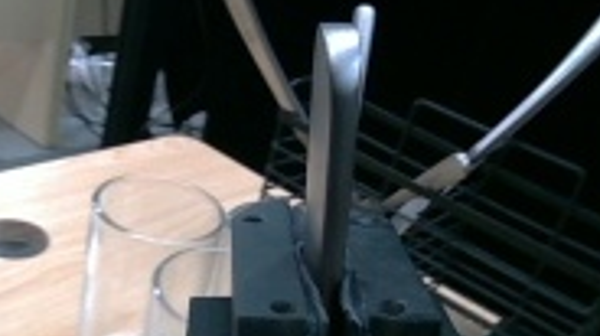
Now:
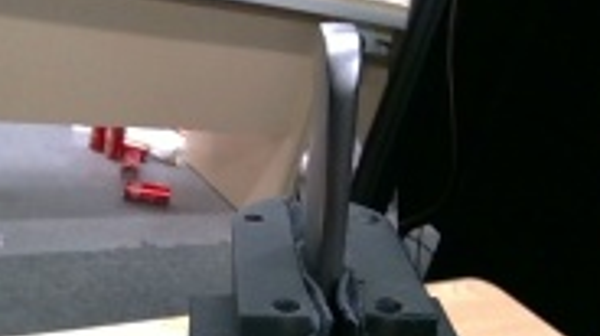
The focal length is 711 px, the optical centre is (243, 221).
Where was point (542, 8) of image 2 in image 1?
out of view
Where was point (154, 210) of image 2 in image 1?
out of view
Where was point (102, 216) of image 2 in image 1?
out of view
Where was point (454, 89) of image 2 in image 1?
out of view
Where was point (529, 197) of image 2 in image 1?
hidden
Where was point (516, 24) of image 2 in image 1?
out of view
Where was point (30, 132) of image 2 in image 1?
out of view
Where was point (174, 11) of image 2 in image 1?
out of view
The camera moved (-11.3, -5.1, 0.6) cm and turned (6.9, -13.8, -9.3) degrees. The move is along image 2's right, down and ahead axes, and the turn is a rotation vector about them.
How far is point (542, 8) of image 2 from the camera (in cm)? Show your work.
Same point in image 1: out of view, so can't triangulate
Depth ≈ 138.1 cm
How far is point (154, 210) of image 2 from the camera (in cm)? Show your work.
Same point in image 1: out of view, so can't triangulate
Depth ≈ 211.0 cm
